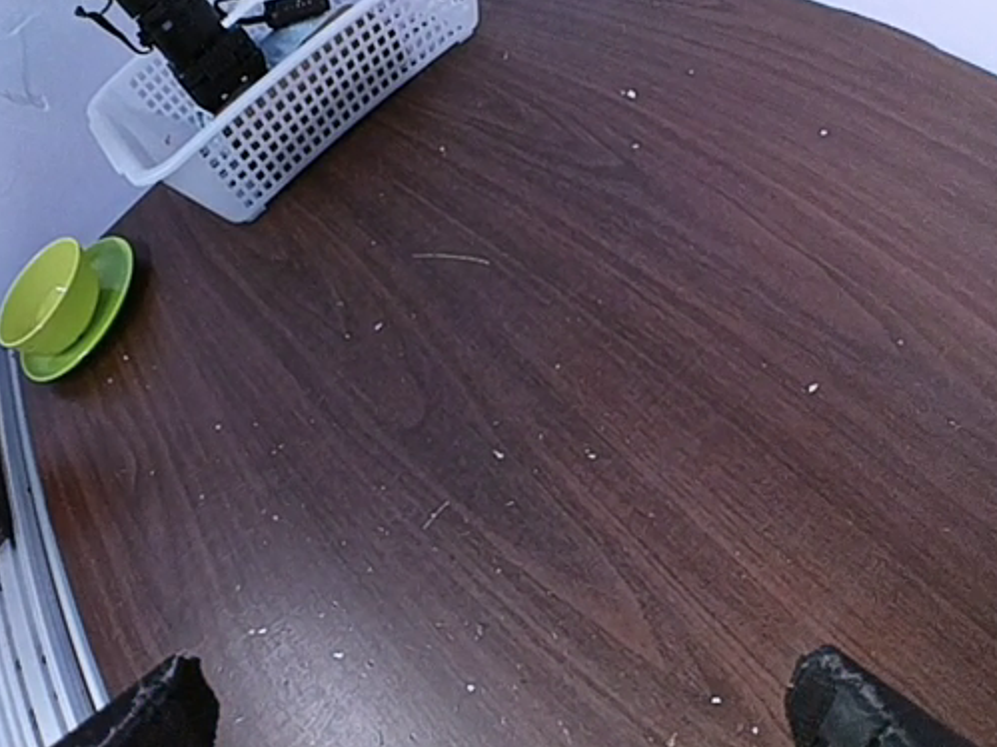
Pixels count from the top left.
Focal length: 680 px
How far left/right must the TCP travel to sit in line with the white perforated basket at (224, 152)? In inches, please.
7.6 inches left

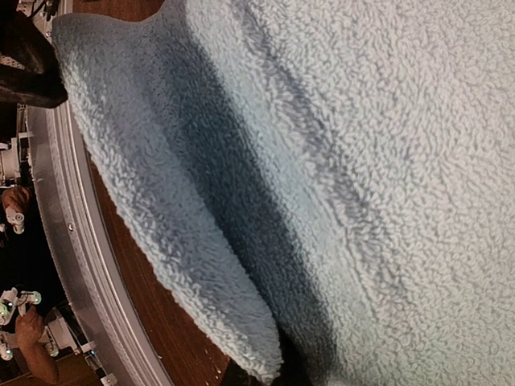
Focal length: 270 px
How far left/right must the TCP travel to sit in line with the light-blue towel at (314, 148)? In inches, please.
0.4 inches right

